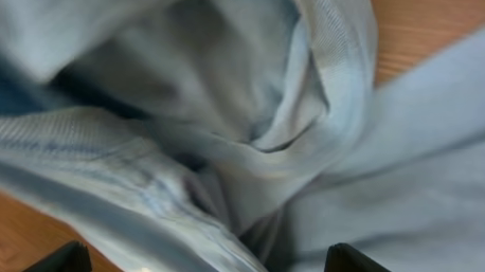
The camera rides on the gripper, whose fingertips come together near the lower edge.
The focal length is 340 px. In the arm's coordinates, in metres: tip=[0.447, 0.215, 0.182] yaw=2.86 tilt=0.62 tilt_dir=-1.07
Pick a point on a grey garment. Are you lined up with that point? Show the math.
Grey garment: pixel (432, 198)
Going straight down, the gripper lands at: (319, 179)
Gap right in the picture: about 0.074 m
Gap up in the picture: about -0.008 m
Picture right, in the arm's axes = (cos(yaw), sin(yaw)) = (cos(2.86), sin(2.86)) = (-0.961, 0.278)
Picture up, in the arm's axes = (-sin(yaw), cos(yaw)) = (-0.278, -0.961)
Move = gap right * picture right + gap up * picture up = 0.074 * (-0.961, 0.278) + (-0.008) * (-0.278, -0.961) = (-0.069, 0.028) m
New position = tip + move = (0.447, 0.215) + (-0.069, 0.028) = (0.378, 0.243) m
Length of the move = sqrt((-0.069)^2 + 0.028^2) = 0.074 m
Lined up (within 0.02 m)? 0.074 >= 0.02, so no
